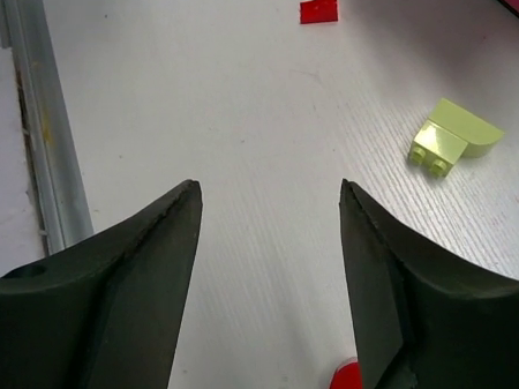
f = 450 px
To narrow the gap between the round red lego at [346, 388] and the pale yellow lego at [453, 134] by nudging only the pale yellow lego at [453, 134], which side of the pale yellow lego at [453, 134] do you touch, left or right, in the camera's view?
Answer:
Right
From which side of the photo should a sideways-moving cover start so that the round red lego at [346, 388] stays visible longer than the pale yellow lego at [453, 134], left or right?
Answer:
Right
